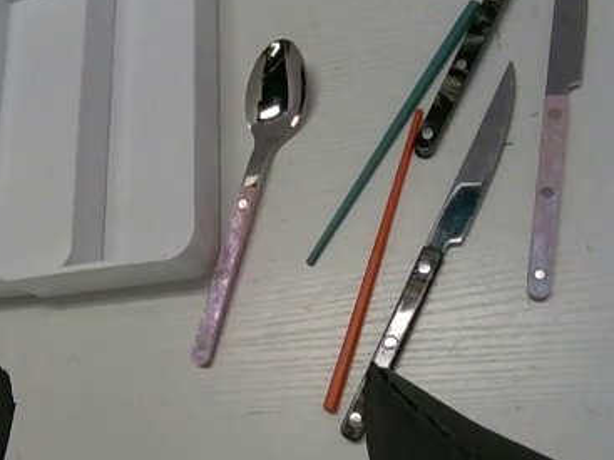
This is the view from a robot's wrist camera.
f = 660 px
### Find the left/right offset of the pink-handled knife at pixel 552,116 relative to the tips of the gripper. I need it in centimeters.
right by 19.2 centimetres

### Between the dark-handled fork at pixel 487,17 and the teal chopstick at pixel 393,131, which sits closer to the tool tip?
the teal chopstick

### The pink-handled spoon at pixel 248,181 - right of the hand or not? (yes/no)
yes

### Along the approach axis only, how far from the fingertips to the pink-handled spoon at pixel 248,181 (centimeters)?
about 24.3 centimetres

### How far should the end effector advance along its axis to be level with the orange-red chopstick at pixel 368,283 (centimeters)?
about 16.7 centimetres

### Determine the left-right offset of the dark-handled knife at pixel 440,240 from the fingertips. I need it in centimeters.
right by 13.1 centimetres

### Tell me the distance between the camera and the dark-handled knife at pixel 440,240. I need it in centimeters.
about 36.5 centimetres

